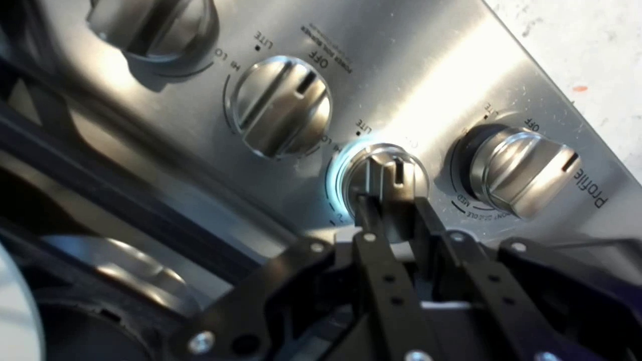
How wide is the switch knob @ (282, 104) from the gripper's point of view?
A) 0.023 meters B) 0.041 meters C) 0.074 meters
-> B) 0.041 meters
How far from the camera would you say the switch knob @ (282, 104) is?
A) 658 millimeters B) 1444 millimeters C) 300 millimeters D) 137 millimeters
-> D) 137 millimeters
